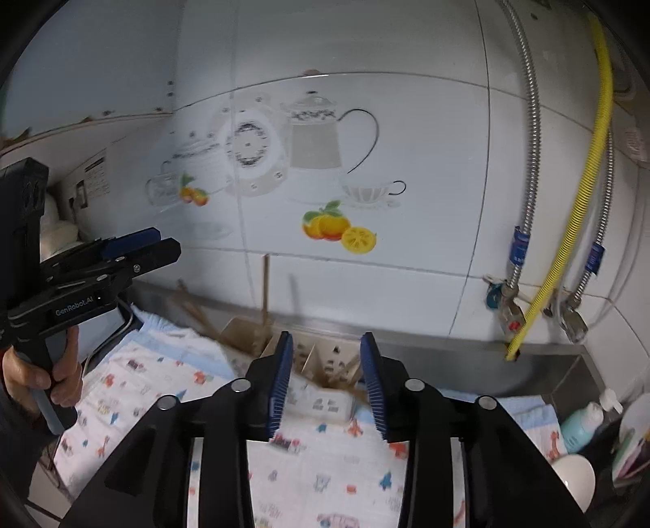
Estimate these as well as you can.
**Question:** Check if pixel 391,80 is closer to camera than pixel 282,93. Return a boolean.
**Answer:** True

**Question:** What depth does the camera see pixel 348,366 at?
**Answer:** Approximately 335mm.

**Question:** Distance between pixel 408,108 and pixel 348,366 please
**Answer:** Approximately 342mm.

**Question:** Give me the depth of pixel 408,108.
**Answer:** Approximately 226mm.

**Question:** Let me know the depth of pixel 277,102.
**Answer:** Approximately 259mm.

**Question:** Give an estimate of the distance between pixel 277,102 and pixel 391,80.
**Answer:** Approximately 144mm.

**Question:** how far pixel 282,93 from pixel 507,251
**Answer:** Approximately 357mm.

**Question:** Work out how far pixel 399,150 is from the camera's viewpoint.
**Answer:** Approximately 254mm.

